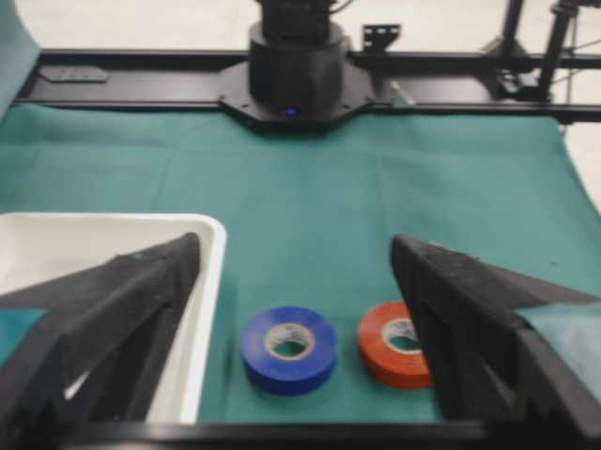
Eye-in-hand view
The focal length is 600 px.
(1) What's the camera's distance to point <534, 275>?
(A) 190 mm (B) 323 mm (C) 548 mm (D) 112 mm
Solution: (C) 548 mm
(2) What's the z-distance of point <547, 52> from the camera?
(A) 820 mm (B) 400 mm (C) 195 mm (D) 1683 mm
Solution: (A) 820 mm
(3) i need the depth for point <188, 267>
(A) 40 mm (B) 301 mm (C) 79 mm (D) 154 mm
Solution: (D) 154 mm
(4) How much distance separates the camera from point <35, 278>?
(A) 1479 mm (B) 889 mm (C) 534 mm
Solution: (C) 534 mm
(5) Guess how far point <424, 316> is from the lens.
(A) 68 mm (B) 147 mm
Solution: (B) 147 mm
(6) How far off is point <53, 417> from whoever took this picture?
(A) 143 mm (B) 88 mm
Solution: (B) 88 mm
(7) Give the depth of point <161, 397> relative to the camera.
(A) 442 mm (B) 296 mm (C) 198 mm (D) 132 mm
Solution: (A) 442 mm
